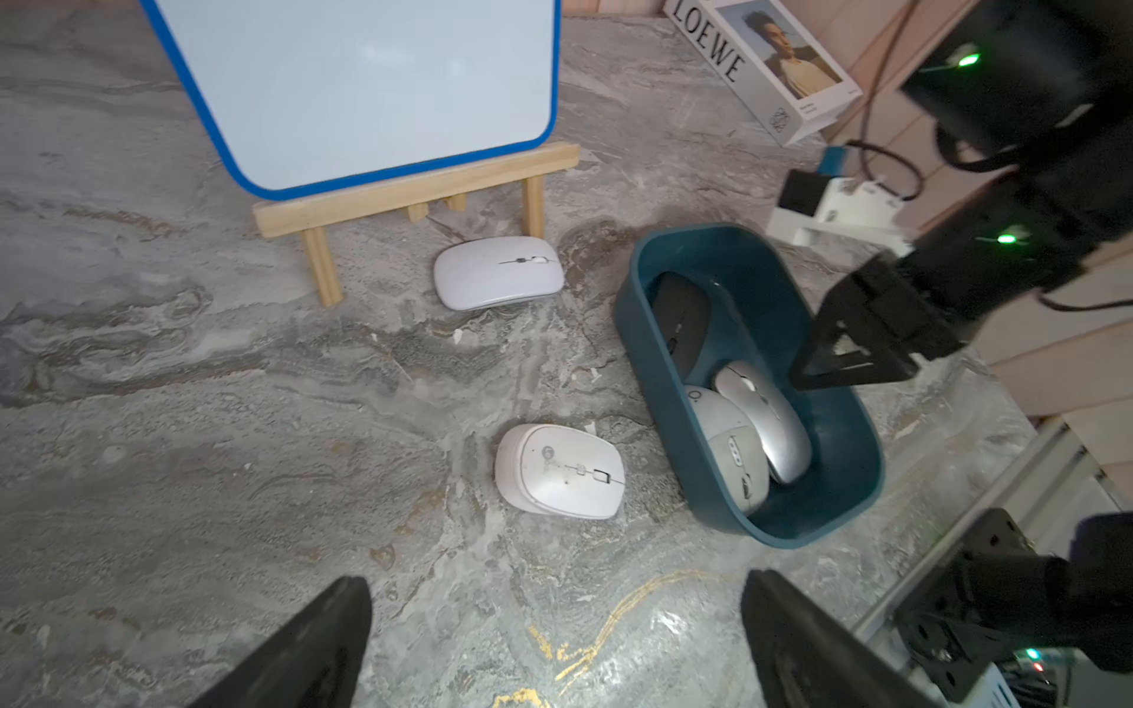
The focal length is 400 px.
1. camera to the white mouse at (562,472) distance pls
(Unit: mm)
The camera is 273 millimeters from the white mouse at (562,472).
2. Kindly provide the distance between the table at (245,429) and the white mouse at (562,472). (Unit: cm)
Roughly 20.8 centimeters in a straight line.
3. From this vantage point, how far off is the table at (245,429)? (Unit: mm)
256 millimeters.
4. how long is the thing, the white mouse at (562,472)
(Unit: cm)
My estimate is 9.8 centimeters.
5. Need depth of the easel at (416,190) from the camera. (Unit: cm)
Roughly 25.6 centimeters.
